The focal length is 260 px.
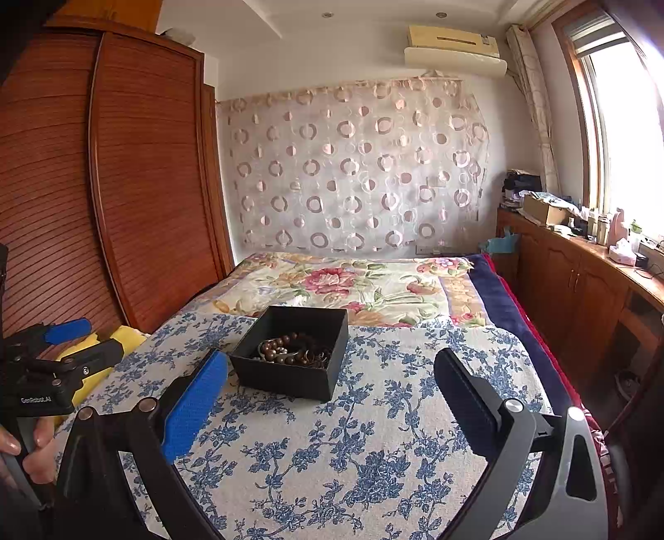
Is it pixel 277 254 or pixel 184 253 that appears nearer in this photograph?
pixel 184 253

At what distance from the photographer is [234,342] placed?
0.41m

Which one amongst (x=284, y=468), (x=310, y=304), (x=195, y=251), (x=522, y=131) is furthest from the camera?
(x=522, y=131)

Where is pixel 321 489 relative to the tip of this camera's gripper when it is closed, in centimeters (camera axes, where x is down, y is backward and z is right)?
(16.0, -5.1, -1.0)

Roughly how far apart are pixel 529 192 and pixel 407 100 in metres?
1.19

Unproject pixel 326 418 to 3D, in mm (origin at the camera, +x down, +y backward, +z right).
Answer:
(158, -264, -5)

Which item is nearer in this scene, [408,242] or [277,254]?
[277,254]

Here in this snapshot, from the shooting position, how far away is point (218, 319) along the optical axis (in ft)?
1.57

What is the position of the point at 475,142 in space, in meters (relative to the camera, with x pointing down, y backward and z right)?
(-1.135, -1.639, 1.192)

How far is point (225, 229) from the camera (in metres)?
2.30

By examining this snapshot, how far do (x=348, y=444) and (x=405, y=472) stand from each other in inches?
2.66

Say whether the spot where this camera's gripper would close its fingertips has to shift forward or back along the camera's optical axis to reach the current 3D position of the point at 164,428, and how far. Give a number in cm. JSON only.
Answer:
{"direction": "back", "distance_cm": 7.3}

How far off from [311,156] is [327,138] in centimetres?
20.5

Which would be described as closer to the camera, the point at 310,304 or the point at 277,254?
the point at 310,304

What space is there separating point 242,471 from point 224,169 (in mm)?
2491

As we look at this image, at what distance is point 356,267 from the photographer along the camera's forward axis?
4.626ft

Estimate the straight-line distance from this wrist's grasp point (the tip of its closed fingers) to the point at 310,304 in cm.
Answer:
96.1

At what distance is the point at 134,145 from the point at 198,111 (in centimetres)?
50.9

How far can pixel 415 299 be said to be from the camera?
105.0 cm

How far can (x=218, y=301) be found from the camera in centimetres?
102.6

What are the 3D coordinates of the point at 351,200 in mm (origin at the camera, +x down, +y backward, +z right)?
(-668, -2080, 175)

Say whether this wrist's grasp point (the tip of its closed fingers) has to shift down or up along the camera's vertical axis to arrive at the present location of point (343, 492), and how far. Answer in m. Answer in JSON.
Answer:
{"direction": "down", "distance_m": 0.160}

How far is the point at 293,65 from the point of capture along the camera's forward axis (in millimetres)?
1664

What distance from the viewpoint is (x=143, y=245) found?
86.8 cm

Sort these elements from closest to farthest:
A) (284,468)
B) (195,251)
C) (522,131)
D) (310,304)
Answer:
(284,468), (310,304), (195,251), (522,131)

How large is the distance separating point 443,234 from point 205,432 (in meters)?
2.17

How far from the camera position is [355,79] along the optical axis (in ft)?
5.42
